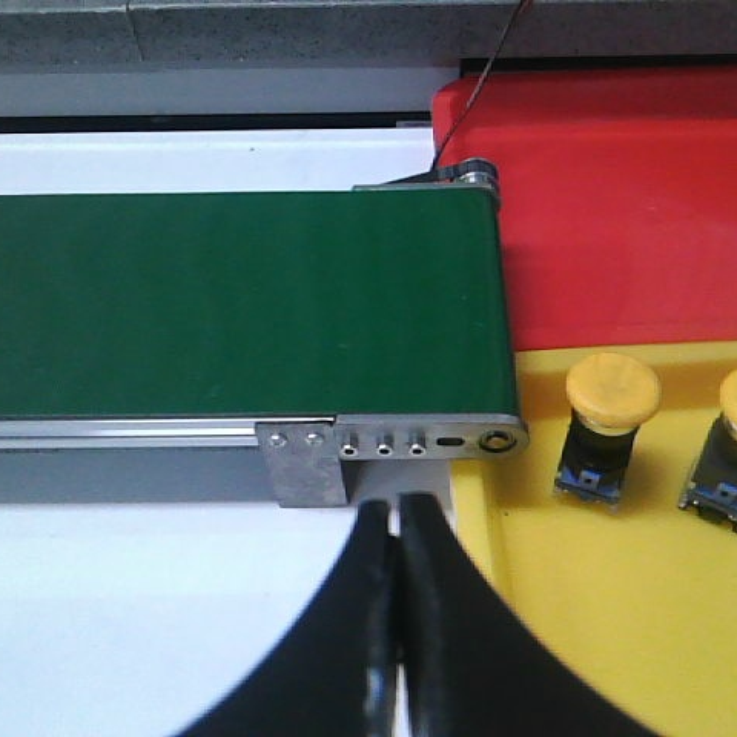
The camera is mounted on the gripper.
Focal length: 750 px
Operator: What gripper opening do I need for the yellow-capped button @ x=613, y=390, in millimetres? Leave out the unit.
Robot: 36
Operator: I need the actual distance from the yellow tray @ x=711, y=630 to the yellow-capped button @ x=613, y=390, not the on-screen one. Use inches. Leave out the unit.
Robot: 4.3
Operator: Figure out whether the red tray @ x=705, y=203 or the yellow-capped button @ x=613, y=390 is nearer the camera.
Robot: yellow-capped button
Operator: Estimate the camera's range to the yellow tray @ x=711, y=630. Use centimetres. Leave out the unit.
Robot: 31.8
